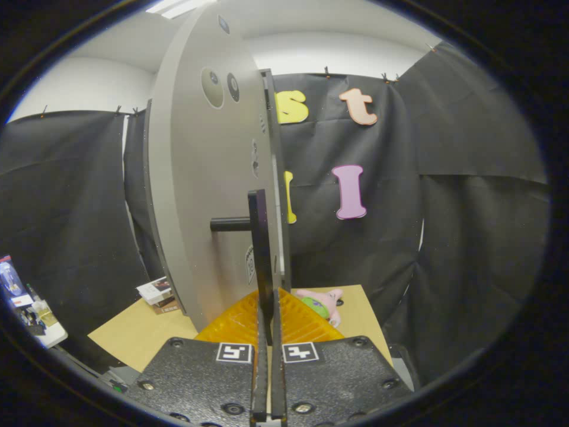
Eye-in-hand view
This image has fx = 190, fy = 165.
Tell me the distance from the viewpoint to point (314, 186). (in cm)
76.0 cm.
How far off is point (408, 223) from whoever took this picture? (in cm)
77.9 cm.
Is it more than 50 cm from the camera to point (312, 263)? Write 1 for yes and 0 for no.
1
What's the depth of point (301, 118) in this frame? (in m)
0.720 m.
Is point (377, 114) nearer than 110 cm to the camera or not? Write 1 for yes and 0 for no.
1
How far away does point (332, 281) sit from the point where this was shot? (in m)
0.817 m.
